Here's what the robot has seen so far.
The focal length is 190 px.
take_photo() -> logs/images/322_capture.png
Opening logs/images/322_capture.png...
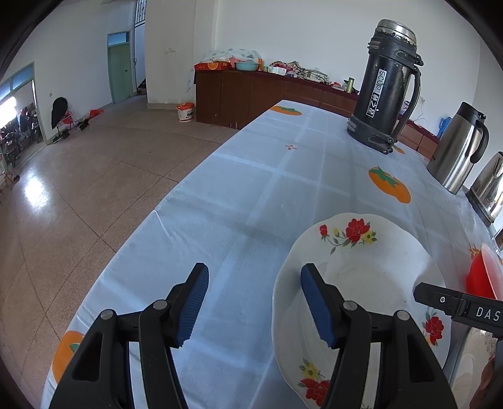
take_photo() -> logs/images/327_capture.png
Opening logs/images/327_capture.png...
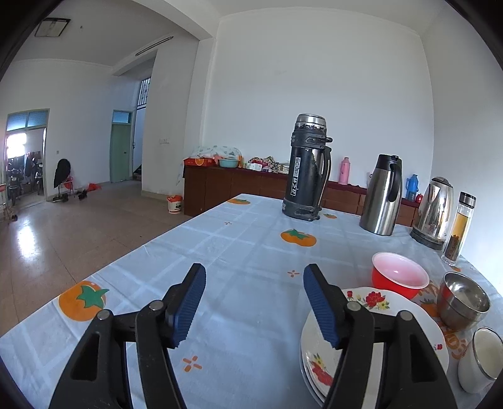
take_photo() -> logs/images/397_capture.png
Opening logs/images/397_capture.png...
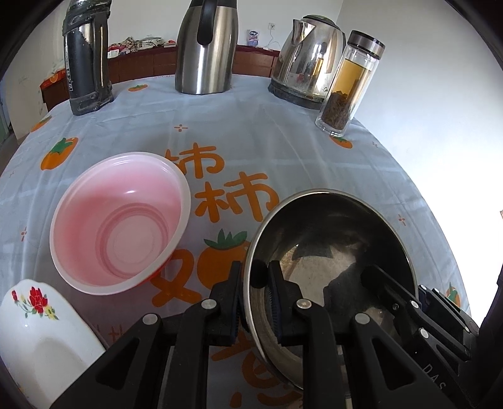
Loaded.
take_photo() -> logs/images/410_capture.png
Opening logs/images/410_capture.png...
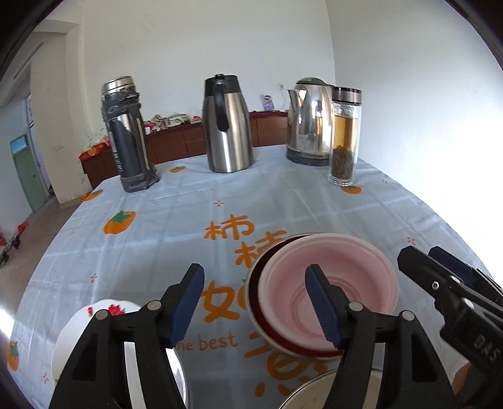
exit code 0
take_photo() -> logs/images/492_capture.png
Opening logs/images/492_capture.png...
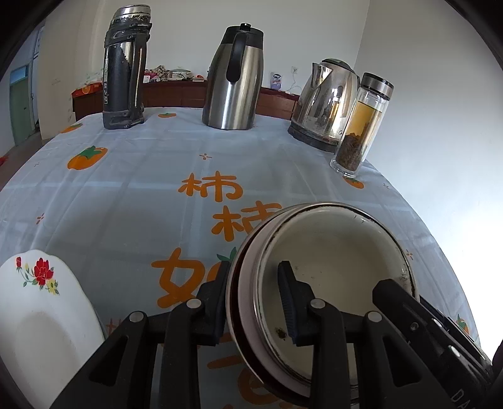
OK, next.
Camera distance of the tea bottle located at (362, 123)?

292 millimeters

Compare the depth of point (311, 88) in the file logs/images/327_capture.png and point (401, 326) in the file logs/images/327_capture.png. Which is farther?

Point (311, 88) in the file logs/images/327_capture.png

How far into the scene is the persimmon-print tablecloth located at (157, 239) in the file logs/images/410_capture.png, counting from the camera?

298 millimeters

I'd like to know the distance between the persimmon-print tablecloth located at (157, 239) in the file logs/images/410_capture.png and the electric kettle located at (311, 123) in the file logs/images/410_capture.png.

461 millimeters

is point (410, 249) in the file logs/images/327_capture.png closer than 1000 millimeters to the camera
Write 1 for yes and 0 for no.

1

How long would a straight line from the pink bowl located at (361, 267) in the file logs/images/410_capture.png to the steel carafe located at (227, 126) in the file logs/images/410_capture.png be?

386 millimeters

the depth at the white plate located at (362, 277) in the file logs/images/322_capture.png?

144 millimeters

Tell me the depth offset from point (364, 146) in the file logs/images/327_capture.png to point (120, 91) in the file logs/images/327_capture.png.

1585 millimeters

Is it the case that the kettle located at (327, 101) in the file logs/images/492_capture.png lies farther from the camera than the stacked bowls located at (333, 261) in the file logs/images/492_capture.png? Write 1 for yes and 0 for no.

1

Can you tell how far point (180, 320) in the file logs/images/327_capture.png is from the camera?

70 millimeters

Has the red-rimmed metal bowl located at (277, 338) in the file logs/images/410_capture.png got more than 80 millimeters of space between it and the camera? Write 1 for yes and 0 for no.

1

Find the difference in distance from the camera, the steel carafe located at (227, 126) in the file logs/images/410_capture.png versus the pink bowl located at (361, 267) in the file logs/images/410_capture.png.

239 millimeters

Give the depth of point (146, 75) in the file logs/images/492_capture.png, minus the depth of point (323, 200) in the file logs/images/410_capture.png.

1168 millimeters

